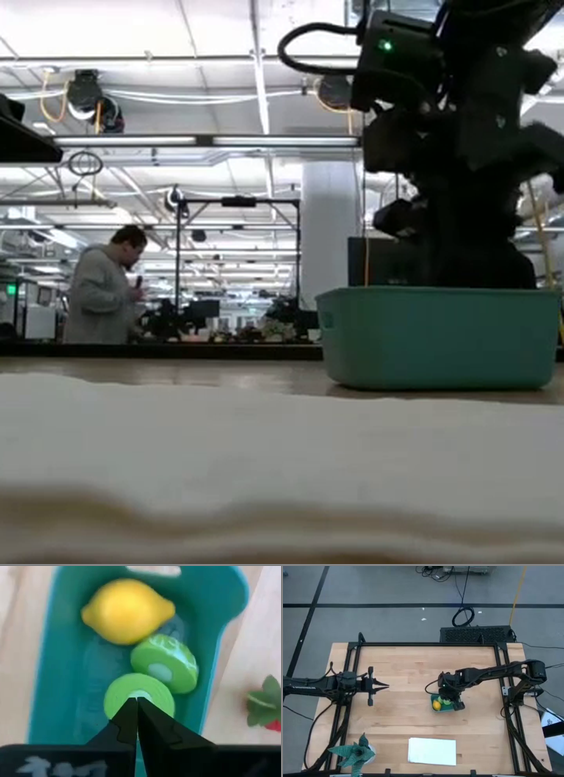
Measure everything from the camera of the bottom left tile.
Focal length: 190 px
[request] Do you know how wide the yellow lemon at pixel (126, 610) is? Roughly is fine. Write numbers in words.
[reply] Forty-five millimetres.
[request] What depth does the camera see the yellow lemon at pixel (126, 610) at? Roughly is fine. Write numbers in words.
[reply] One hundred seventeen millimetres.
